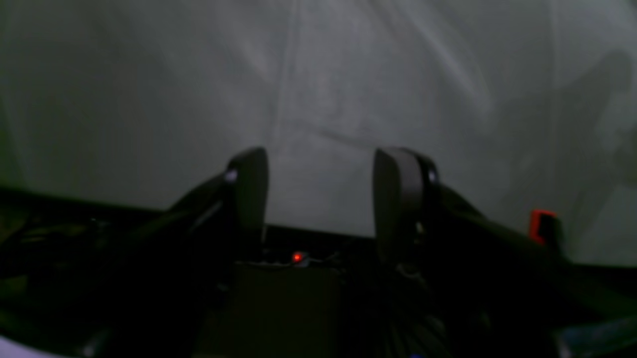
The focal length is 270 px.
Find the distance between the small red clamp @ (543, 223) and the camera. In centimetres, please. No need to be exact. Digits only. 23
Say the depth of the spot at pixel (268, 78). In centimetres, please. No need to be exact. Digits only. 22
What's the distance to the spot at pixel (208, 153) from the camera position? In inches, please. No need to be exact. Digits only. 8
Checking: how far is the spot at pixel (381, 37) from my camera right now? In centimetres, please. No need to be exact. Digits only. 23
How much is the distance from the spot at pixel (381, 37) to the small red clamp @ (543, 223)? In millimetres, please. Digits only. 209
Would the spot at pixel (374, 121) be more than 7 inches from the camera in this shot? Yes
